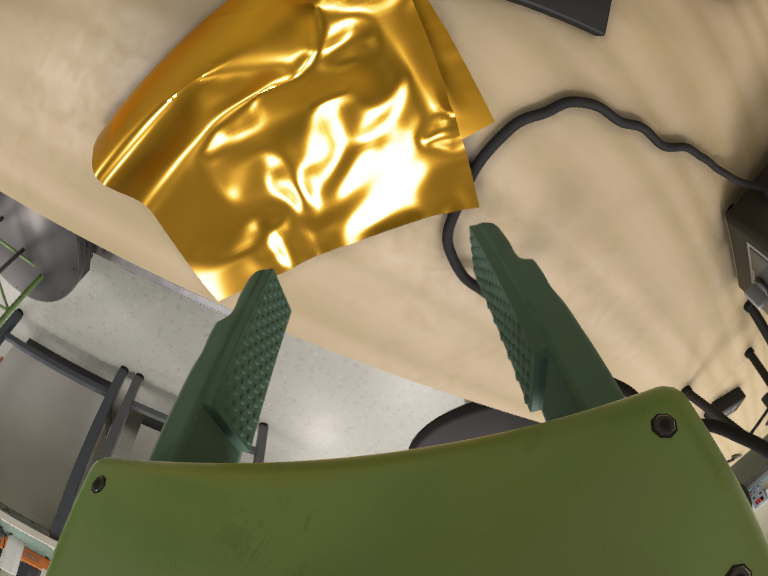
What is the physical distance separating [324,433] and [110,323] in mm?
1083

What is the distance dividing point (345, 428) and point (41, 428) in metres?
1.403

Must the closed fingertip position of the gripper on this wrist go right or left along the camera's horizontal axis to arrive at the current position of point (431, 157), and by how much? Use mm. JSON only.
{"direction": "right", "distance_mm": 35}

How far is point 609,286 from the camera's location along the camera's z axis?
0.309 m

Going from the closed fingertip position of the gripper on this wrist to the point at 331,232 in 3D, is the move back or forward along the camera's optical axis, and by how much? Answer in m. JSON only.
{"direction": "forward", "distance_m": 0.106}

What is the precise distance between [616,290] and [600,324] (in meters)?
0.043

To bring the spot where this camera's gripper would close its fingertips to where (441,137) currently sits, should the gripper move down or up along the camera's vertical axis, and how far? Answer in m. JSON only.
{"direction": "up", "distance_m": 0.084}

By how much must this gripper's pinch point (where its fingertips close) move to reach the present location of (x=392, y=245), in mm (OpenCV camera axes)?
(10, -22, 121)

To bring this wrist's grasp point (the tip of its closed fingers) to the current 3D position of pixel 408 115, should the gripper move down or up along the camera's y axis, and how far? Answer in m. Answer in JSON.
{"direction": "up", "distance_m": 0.097}

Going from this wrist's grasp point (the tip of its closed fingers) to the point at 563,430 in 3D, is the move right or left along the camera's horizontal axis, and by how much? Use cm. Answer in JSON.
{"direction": "right", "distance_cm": 2.8}

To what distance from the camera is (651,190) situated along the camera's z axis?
0.253m

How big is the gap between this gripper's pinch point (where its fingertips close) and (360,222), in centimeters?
11.2

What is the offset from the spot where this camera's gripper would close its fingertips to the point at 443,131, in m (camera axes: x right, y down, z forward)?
(0.040, -0.087, 0.064)

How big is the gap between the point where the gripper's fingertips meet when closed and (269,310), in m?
0.045

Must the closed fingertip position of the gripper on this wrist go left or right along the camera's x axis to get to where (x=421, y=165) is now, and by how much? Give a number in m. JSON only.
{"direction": "right", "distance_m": 0.029}

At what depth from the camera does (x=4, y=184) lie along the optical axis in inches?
7.48

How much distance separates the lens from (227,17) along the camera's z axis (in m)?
0.152

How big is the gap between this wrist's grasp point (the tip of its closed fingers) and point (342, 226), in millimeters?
112

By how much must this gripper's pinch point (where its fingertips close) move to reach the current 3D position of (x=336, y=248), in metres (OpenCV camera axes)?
(-0.030, -0.019, 0.113)

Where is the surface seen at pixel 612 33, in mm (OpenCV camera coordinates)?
(162, -180, 180)
